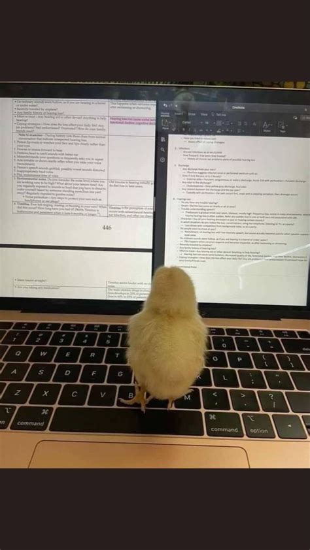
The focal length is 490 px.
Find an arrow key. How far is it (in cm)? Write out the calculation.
Location: (289, 426)
Endpoints: (273, 415), (306, 437)
Size in the image = √((306 − 273)² + (437 − 415)²) = 40 px
Actual size ≈ 2.4 cm
Depth = focal length × actual size ÷ size in the image = 490 × 2.4 ÷ 40 = 29.4 cm
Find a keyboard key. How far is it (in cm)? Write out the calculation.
Location: (127, 421)
Endpoints: (52, 419), (203, 425)
Size in the image = √((203 − 52)² + (425 − 419)²) = 151 px
Actual size ≈ 9.1 cm
Depth = focal length × actual size ÷ size in the image = 490 × 9.1 ÷ 151 = 29.5 cm
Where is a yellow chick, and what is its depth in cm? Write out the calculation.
Location: (167, 339)
Endpoints: (144, 411), (176, 267)
Size in the image = √((176 − 144)² + (411 − 267)²) = 148 px
Actual size ≈ 8.3 cm
Depth = focal length × actual size ÷ size in the image = 490 × 8.3 ÷ 148 = 27.5 cm
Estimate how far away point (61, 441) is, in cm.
28.6
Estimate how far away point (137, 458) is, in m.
0.280
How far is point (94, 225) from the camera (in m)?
0.400
